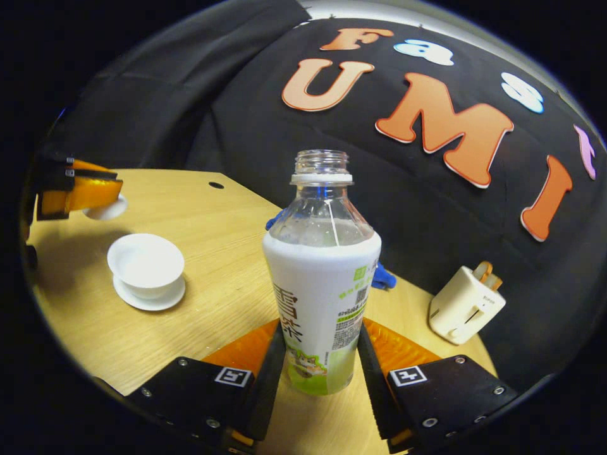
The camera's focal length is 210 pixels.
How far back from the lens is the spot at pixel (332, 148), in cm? 54.6 cm.
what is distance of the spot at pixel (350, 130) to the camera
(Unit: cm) 51.0 cm.
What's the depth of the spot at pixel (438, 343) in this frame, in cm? 28.2 cm.
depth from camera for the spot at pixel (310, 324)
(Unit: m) 0.093 m.
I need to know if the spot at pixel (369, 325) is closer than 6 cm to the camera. No.
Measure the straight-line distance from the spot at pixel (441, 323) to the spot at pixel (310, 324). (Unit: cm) 39.3 cm.
